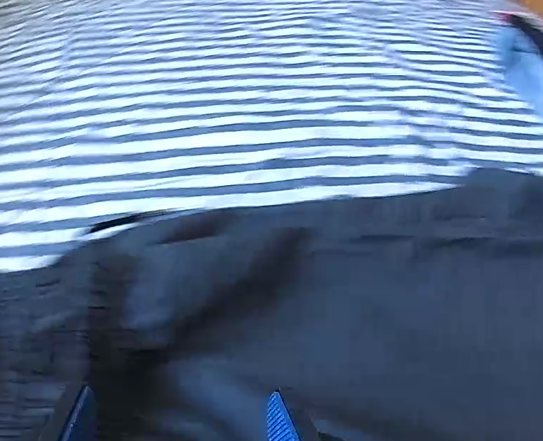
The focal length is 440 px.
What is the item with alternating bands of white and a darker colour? A striped cloth or sheet
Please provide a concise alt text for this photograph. A dark piece of fabric lies on a striped cloth surface, with gripper tips visible at the bottom edge.
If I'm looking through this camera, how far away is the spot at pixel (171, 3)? approximately 53.3 centimeters
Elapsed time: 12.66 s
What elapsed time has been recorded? The recorded elapsed time is 12.66 s.
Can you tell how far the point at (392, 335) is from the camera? approximately 23.4 centimeters
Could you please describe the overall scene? The slightly blurred photograph shows a dark, wrinkled piece of fabric spread across the lower part of the view, on top of a blue-grey and white striped cloth. The tips of a gripper appear along the bottom edge, and part of a light blue item is visible near the upper right corner.
